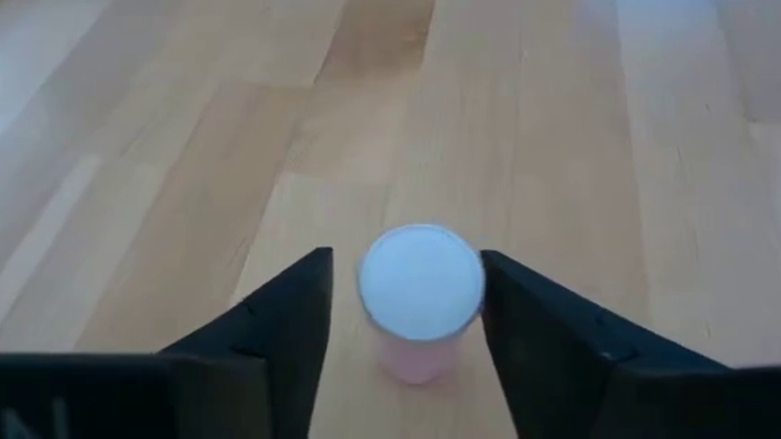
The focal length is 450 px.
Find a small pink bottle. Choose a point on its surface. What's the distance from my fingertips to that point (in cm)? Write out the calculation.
Where the fingertips would meet: at (408, 272), depth ≈ 11.0 cm
Small pink bottle: at (420, 273), depth ≈ 9.5 cm
Ahead = object depth - fingertip depth = 9.5 - 11.0 = -1.5 cm
Right of the fingertips ≈ 0.1 cm
Down from the fingertips ≈ -0.2 cm
Distance = √(ahead² + right² + down²) = √((-1.5)² + 0.1² + (-0.2)²) = 1.5 cm
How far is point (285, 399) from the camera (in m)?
0.063
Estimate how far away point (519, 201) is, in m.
0.174
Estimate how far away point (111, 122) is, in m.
0.212
